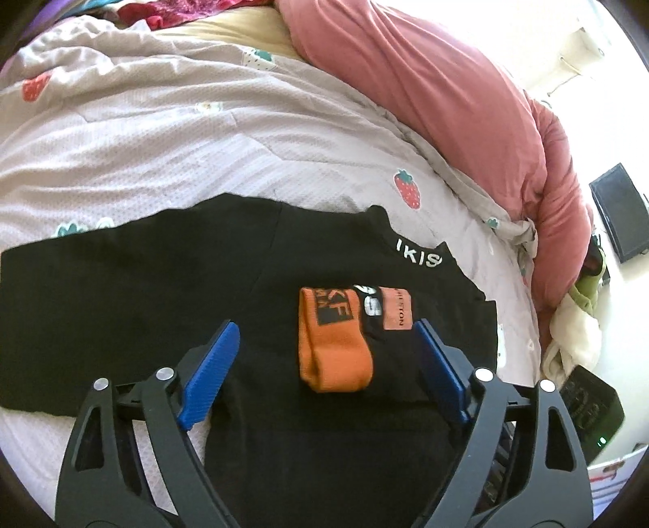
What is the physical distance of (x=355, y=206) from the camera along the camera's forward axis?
0.926 feet

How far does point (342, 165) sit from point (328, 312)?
0.200 metres

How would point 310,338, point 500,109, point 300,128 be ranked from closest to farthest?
point 310,338
point 300,128
point 500,109

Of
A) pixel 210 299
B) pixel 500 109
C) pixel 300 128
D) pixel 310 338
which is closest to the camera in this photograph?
pixel 210 299

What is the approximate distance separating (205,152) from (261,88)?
0.119 meters

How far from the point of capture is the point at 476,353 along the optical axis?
0.283m

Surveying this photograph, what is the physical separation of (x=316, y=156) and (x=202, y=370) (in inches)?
10.56

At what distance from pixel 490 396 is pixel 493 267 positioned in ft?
1.626

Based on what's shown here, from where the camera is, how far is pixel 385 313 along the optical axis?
222 millimetres

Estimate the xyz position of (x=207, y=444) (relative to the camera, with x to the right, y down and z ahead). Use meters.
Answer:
(-0.076, 0.120, 0.116)

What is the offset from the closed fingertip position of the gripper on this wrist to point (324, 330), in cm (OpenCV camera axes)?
(0.1, 1.7, 4.8)

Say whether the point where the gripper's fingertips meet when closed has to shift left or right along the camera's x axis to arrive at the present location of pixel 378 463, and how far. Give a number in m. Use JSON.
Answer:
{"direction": "right", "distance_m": 0.049}

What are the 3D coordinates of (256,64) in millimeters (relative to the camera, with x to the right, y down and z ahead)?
(-101, -289, 278)

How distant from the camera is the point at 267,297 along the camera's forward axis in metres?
0.179

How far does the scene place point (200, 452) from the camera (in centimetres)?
11.5

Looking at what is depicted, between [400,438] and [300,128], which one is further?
[300,128]

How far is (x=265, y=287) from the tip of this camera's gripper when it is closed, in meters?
0.068

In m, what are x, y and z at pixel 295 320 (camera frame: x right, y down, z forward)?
(-0.022, 0.046, 0.184)

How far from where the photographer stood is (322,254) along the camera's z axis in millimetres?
223

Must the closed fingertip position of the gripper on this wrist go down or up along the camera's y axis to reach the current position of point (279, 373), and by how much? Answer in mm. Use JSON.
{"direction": "down", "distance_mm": 44}

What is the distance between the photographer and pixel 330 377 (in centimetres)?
16.0

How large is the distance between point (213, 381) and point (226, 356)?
16mm

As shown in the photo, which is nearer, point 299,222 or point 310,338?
point 310,338

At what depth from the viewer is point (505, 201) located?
462mm

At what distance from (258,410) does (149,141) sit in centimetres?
24.7

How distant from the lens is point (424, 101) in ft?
1.154
